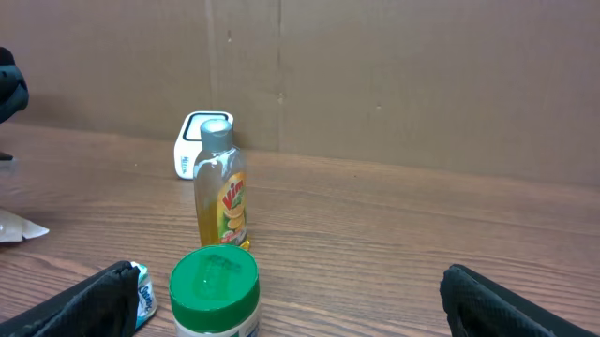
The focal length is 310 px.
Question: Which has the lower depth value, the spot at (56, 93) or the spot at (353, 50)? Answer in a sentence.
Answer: Comparing how far the spot at (56, 93) and the spot at (353, 50) are from the camera, the nearer is the spot at (353, 50).

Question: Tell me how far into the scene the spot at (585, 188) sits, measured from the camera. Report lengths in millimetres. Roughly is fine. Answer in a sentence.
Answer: The distance from the camera to the spot at (585, 188) is 553 mm.

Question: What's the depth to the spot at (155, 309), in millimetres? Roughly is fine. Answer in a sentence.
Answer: The range from the camera to the spot at (155, 309) is 289 mm.

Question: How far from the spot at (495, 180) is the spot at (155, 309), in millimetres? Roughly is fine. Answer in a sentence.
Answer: The actual distance between the spot at (155, 309) and the spot at (495, 180) is close to 591 mm.

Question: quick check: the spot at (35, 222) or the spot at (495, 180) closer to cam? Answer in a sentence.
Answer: Of the spot at (35, 222) and the spot at (495, 180), the shallower in depth is the spot at (35, 222).

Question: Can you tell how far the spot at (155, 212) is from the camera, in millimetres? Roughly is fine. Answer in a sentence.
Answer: From the viewpoint of this photo, the spot at (155, 212) is 437 mm away.

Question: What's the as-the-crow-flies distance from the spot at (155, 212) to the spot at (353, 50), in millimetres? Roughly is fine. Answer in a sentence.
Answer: Going straight from the spot at (155, 212) to the spot at (353, 50) covers 427 mm.

